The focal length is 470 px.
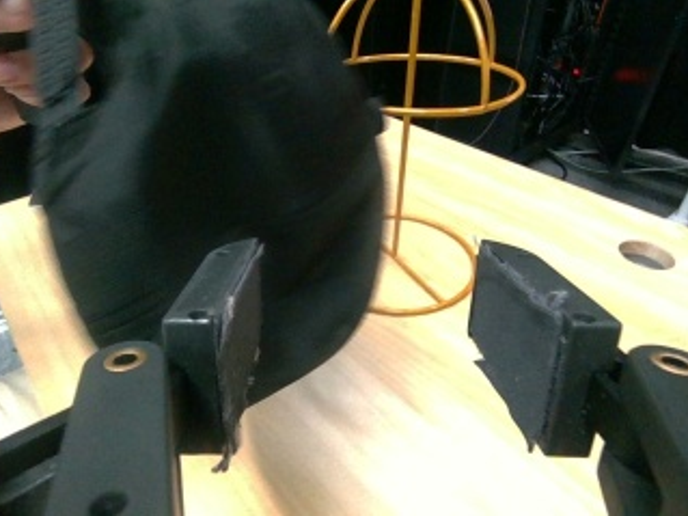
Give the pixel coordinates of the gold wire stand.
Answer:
(402, 178)

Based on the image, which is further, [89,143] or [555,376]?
[89,143]

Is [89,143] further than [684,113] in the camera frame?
No

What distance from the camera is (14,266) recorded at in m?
0.45

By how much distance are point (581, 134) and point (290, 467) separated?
2.25 meters

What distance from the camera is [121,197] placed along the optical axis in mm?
162

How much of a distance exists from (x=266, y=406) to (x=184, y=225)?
0.20m

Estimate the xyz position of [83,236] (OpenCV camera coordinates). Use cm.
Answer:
(-9.5, -0.8, 16.5)

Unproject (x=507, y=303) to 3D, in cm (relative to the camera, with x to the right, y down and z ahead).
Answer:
(3.1, 0.8, 8.9)

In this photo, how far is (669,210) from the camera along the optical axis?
169.0 cm

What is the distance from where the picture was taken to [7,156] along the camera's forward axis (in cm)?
118.7

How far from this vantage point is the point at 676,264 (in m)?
0.47

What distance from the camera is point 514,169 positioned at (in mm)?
637

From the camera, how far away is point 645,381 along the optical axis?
64 millimetres

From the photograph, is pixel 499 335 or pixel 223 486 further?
pixel 223 486

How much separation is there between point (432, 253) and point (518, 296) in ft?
1.31

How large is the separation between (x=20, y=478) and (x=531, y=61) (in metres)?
1.74

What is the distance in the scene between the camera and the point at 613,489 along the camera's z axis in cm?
6.8
